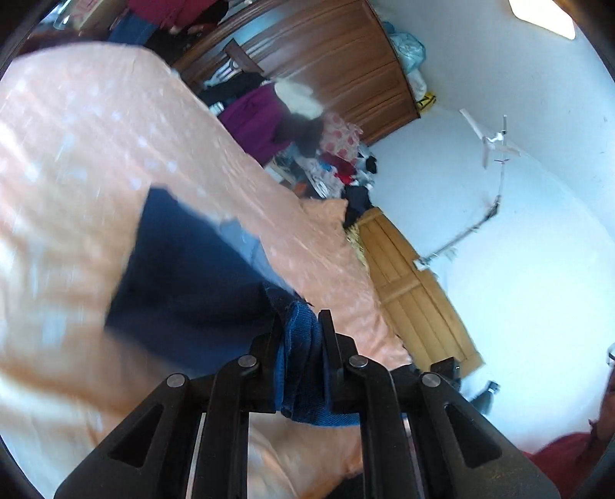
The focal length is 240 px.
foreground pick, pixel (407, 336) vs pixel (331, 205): Pixel (407, 336).
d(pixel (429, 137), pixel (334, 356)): 274.7 cm.
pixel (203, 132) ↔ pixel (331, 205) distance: 113.1 cm.
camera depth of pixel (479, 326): 114.0 cm.
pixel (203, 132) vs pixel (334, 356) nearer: Pixel (334, 356).
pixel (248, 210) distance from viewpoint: 77.5 cm.
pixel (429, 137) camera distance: 207.3 cm.
